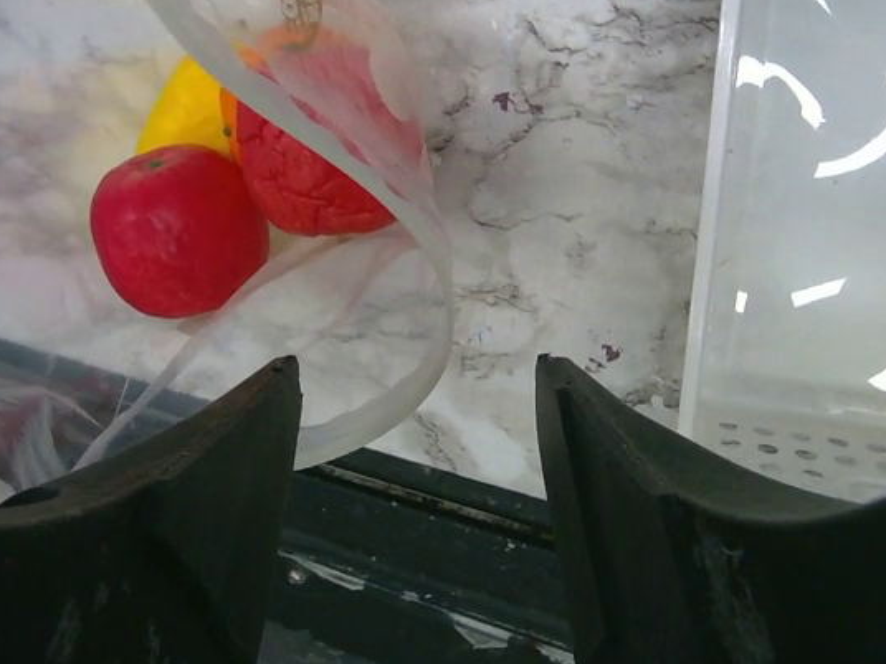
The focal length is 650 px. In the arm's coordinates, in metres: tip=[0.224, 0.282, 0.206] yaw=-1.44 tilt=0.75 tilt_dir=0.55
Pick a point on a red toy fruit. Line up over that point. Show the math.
Red toy fruit: at (179, 227)
Going straight down, the gripper lands at: (572, 259)
Error right in the picture ≈ -0.132 m
Error up in the picture ≈ 0.025 m
Picture right, in the arm's axes = (cos(yaw), sin(yaw)) = (cos(-1.44), sin(-1.44)) = (0.130, -0.991)
Picture up, in the arm's axes = (-sin(yaw), cos(yaw)) = (0.991, 0.130)
Move = error right · picture right + error up · picture up = -0.132 · (0.130, -0.991) + 0.025 · (0.991, 0.130) = (0.008, 0.134) m
Goal = tip + move = (0.224, 0.282) + (0.008, 0.134) = (0.232, 0.416) m
Length of the move = √(0.008² + 0.134²) = 0.134 m
Lined up to begin with (within 0.02 m)? 0.134 ≥ 0.02, so no
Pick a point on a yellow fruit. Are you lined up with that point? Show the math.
Yellow fruit: at (185, 116)
Going straight down, the gripper lands at: (572, 259)
Error right in the picture ≈ -0.174 m
Error up in the picture ≈ 0.072 m
Picture right, in the arm's axes = (cos(yaw), sin(yaw)) = (cos(-1.44), sin(-1.44)) = (0.130, -0.991)
Picture up, in the arm's axes = (-sin(yaw), cos(yaw)) = (0.991, 0.130)
Move = error right · picture right + error up · picture up = -0.174 · (0.130, -0.991) + 0.072 · (0.991, 0.130) = (0.049, 0.182) m
Goal = tip + move = (0.224, 0.282) + (0.049, 0.182) = (0.273, 0.464) m
Length of the move = √(0.049² + 0.182²) = 0.188 m
Lined up (within 0.02 m)? 0.188 ≥ 0.02, so no
